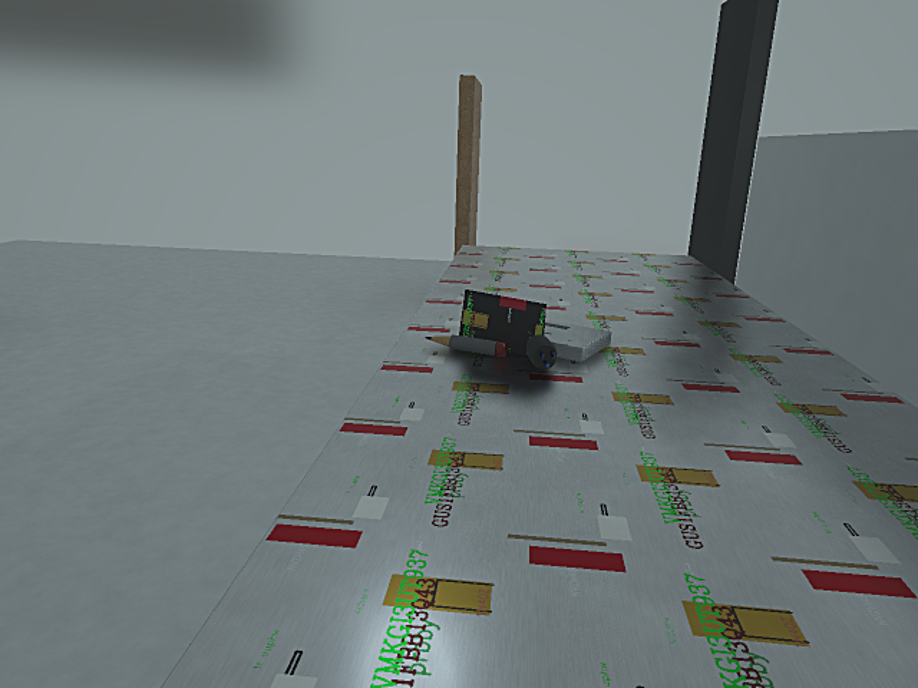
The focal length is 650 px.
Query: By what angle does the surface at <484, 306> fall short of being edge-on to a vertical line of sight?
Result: 10°.
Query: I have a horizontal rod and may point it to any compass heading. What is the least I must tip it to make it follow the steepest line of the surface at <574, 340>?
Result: 2°.
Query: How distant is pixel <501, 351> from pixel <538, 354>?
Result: 2 in.
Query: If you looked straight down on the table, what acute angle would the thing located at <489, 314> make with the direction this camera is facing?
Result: 54°.
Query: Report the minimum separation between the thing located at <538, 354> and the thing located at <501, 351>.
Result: 1 in.
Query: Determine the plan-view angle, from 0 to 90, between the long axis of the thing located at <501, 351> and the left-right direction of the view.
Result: 24°.
